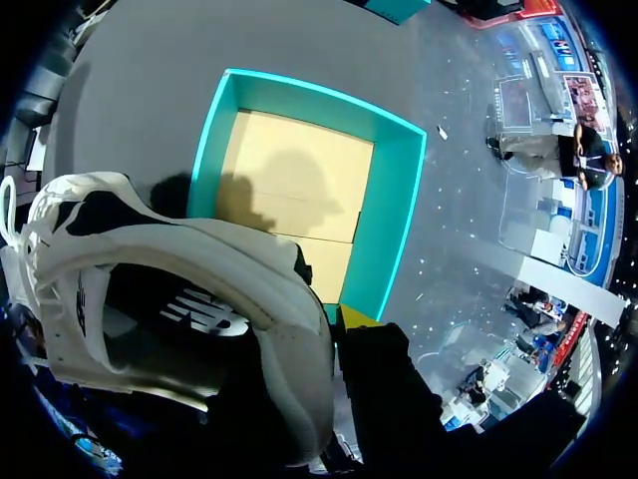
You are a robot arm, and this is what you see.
The surface at column 347, row 132 lies at roughly 36.8 cm from the camera.
Along the viewing axis, the surface at column 459, row 252 lies beyond the surface at column 361, row 117 by 29.8 cm.
The Euclidean distance from the surface at column 258, row 128 to the surface at column 446, row 144 measures 46.7 cm.
The camera depth at the surface at column 446, row 144 is 46.8 cm.
The actual distance between the surface at column 174, row 122 and the surface at column 459, row 252 is close to 81.0 cm.
The surface at column 258, row 128 and the surface at column 458, row 247 differ in depth, and the closer of them is the surface at column 258, row 128.
